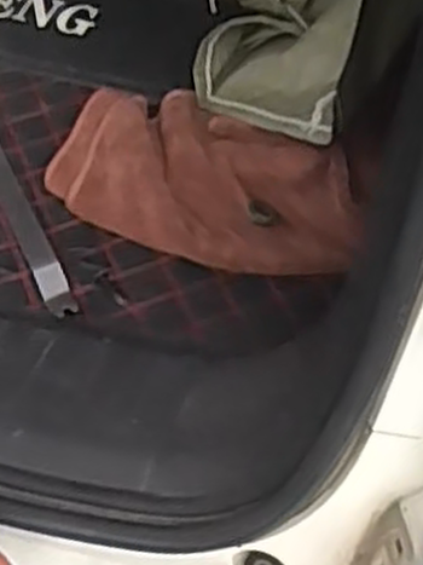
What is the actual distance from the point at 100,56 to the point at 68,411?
0.419m

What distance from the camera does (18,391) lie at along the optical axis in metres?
0.678

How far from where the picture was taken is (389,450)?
1.769ft

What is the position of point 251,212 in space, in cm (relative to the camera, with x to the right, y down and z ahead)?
(3.1, -5.5, 76.5)

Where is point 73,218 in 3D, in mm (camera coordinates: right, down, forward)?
(-117, -54, 810)

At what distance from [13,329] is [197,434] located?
0.540 feet

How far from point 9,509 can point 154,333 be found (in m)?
0.177

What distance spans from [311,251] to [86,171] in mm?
195

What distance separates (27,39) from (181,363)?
0.427 meters

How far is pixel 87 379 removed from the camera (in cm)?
67.8

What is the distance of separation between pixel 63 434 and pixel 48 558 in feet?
0.271

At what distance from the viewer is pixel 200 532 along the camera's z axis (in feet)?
2.004

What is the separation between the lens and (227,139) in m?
0.816

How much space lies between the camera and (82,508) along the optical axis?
640mm

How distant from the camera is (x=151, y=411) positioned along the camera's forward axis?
2.180 ft

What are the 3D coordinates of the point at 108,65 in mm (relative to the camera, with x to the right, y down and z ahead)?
(-100, -209, 932)

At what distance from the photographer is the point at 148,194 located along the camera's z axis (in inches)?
30.09

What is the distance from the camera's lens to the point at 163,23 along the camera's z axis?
3.184 feet
